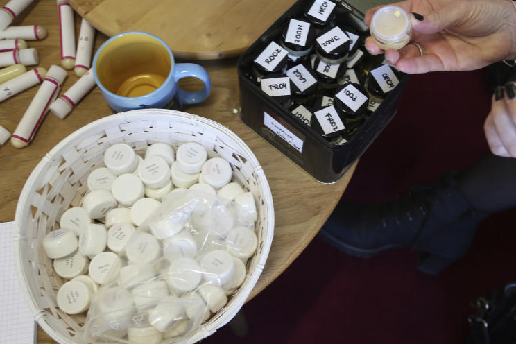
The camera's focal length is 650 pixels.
Operator: Jaw opening for the black leather boot?
Robot: Edge to edge, the black leather boot spans 114 millimetres.
Operator: which one is more distant the white basket or the black leather boot
Robot: Of the white basket and the black leather boot, the one with the larger depth is the black leather boot.
Operator: Taking depth into account, what's the distance between the white paper scent stick @ (38, 107) and the white basket @ (71, 190)?
Robot: The distance from the white paper scent stick @ (38, 107) to the white basket @ (71, 190) is 104 millimetres.
